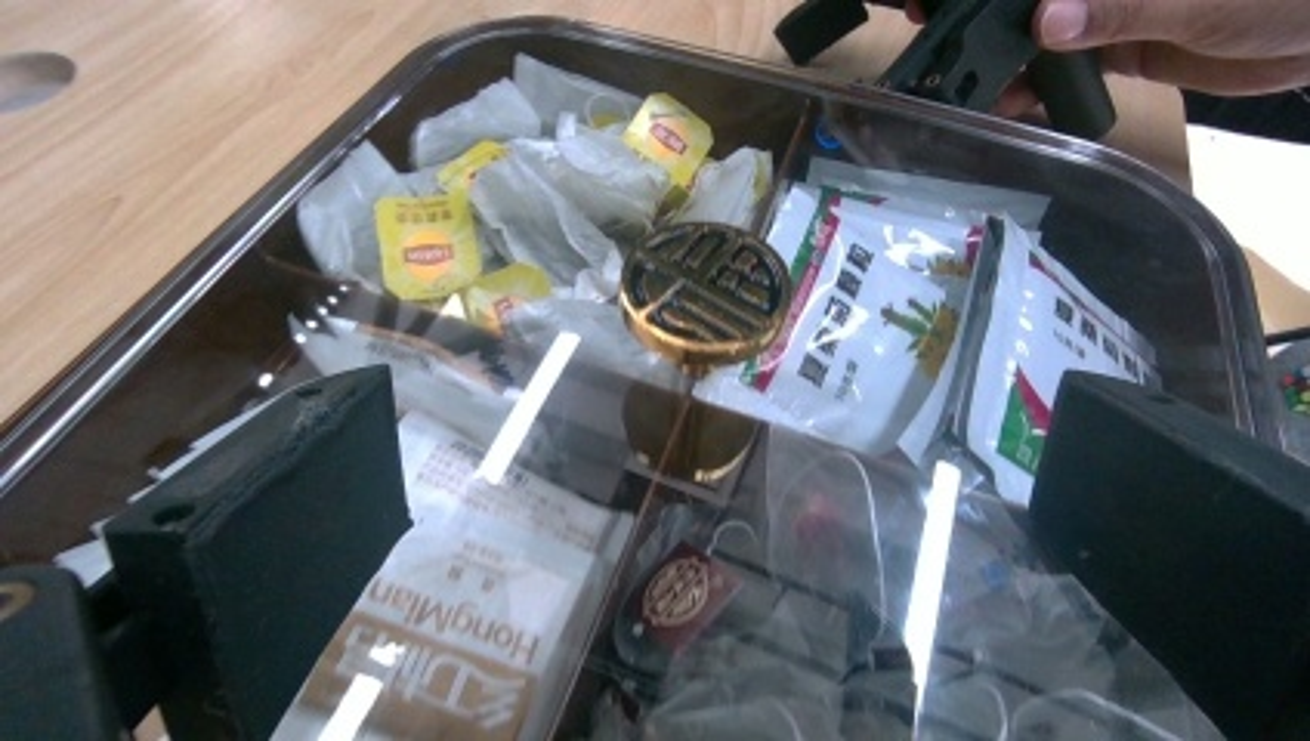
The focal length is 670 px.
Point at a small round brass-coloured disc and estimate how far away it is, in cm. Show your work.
Location: (705, 282)
Opposite edges: (622, 294), (789, 294)
Span in pixels = 789 - 622 = 167 px
True span ≈ 3.1 cm
Depth = focal length · true span / span in pixels = 670 · 3.1 / 167 = 12.4 cm
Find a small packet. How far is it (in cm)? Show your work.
Location: (424, 223)
Opposite edges: (380, 252), (475, 240)
Span in pixels = √((475 - 380)² + (252 - 240)²) = 96 px
True span ≈ 2.7 cm
Depth = focal length · true span / span in pixels = 670 · 2.7 / 96 = 18.8 cm
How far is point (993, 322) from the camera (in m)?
0.163
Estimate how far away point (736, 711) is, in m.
0.127
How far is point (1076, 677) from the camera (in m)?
0.132
